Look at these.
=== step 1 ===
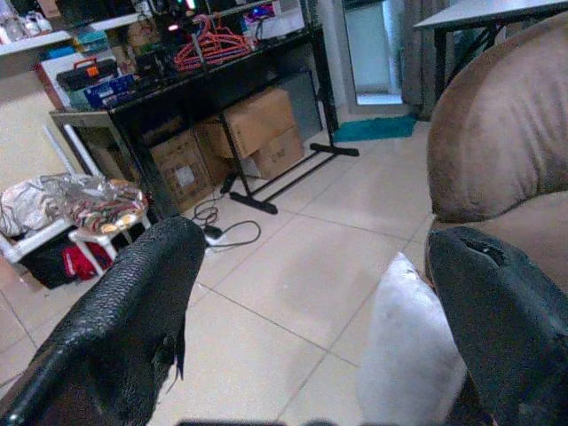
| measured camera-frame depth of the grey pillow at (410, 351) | 0.648 metres |
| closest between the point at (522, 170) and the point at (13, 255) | the point at (522, 170) |
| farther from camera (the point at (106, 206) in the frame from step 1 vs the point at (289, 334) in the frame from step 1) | the point at (106, 206) in the frame from step 1 |
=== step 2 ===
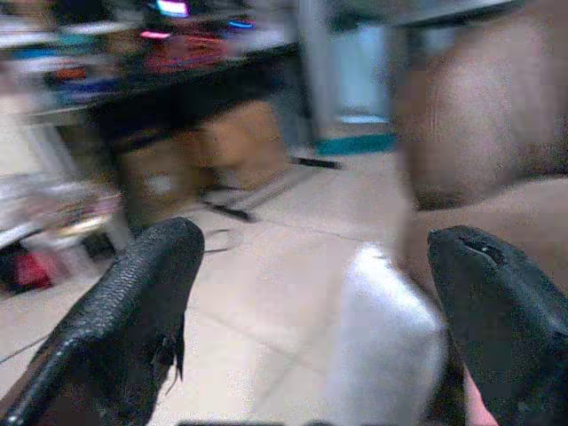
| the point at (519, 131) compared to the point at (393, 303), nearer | the point at (393, 303) |
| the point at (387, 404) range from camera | 0.586 metres |
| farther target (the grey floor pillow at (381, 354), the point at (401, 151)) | the point at (401, 151) |
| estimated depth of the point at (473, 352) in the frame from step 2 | 0.083 metres |
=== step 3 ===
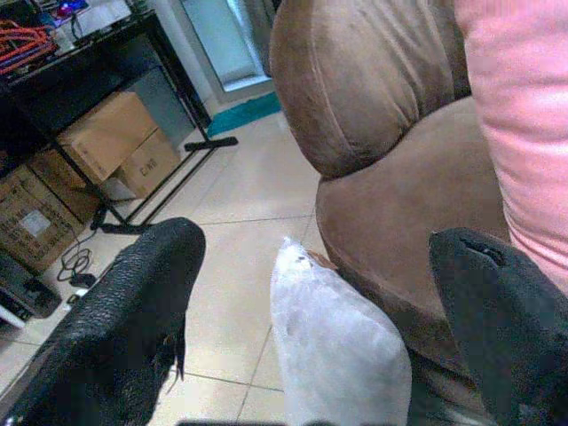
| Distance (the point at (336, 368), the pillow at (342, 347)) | 0.032 metres |
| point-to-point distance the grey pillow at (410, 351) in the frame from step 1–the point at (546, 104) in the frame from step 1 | 0.597 metres |
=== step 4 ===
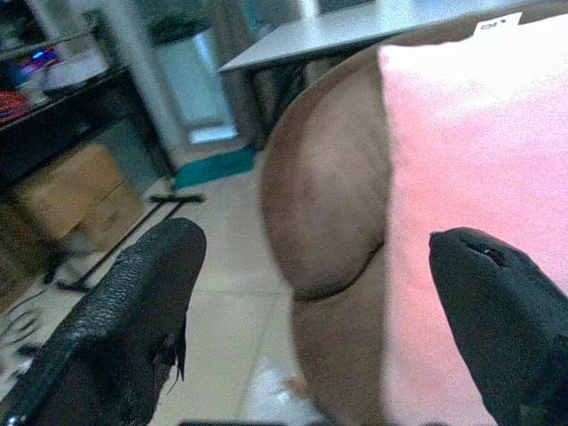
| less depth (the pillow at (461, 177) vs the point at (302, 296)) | the pillow at (461, 177) |
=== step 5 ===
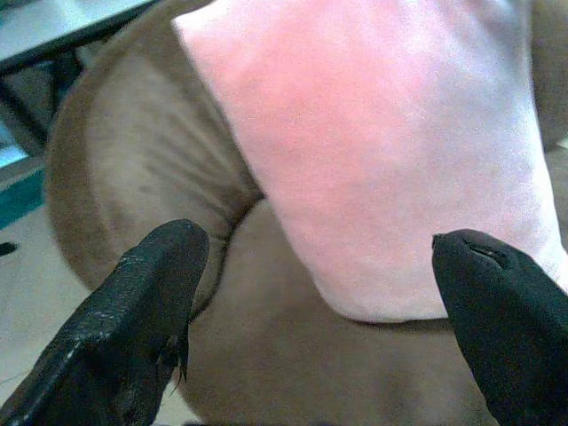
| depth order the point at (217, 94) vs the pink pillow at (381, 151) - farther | the point at (217, 94) |
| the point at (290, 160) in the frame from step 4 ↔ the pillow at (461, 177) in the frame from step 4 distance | 0.338 metres |
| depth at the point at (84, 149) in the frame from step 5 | 0.500 metres |
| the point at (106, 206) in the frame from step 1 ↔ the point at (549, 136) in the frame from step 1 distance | 1.451 metres |
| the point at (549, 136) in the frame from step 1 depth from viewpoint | 0.778 metres |
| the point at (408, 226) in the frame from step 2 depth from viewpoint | 0.748 metres |
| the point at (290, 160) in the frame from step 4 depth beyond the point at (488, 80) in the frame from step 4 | 0.313 metres |
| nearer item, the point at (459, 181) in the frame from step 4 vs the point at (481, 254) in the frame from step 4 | the point at (481, 254) in the frame from step 4 |
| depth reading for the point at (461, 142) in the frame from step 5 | 0.288 metres |
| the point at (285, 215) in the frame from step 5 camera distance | 0.379 metres |
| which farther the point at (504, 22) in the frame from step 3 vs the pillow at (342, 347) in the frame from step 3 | the pillow at (342, 347) in the frame from step 3 |
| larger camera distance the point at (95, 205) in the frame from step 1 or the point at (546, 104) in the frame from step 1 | the point at (95, 205) in the frame from step 1 |
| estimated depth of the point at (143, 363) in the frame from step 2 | 0.068 metres |
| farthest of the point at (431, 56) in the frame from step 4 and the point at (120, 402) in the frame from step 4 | the point at (431, 56) in the frame from step 4 |
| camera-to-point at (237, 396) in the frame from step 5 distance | 0.494 metres |
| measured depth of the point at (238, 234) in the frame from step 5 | 0.688 metres |
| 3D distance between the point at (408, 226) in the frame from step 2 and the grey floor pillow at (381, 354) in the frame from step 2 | 0.285 metres |
